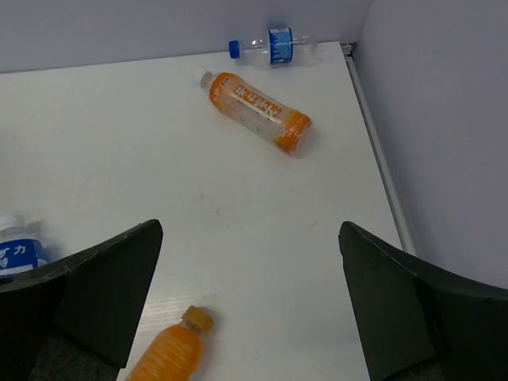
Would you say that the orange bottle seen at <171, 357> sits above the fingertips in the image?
No.
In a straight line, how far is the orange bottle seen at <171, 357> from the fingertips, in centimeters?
The orange bottle seen at <171, 357> is 28.0 centimeters away.
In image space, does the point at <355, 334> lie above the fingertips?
No.
